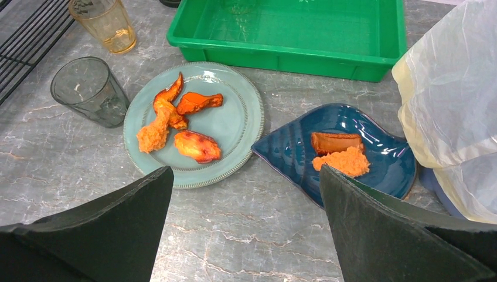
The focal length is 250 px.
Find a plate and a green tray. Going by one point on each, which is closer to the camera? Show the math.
Plate: pixel (230, 123), depth ≈ 39.6 cm
Green tray: pixel (335, 38), depth ≈ 46.4 cm
Compare the depths: 39.6 < 46.4
Closer to the camera: plate
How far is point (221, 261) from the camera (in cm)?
32.4
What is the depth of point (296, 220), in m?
0.338
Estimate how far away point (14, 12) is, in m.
0.558
